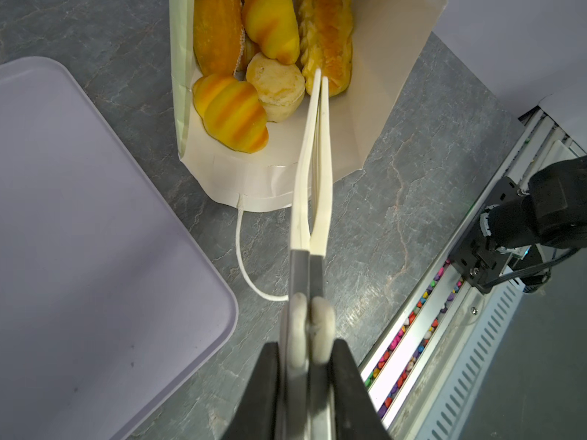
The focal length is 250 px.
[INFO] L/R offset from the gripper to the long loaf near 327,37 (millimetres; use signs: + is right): +37
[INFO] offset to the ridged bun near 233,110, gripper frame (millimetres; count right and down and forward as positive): (-65, -64, +214)
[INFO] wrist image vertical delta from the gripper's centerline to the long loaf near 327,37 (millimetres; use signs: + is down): -134
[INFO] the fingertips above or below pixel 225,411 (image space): above
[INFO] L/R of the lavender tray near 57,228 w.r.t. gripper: left
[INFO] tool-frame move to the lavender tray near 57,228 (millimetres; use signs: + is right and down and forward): (-246, +36, +164)
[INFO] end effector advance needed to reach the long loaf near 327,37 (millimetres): 295
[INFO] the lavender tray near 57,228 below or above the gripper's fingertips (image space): above
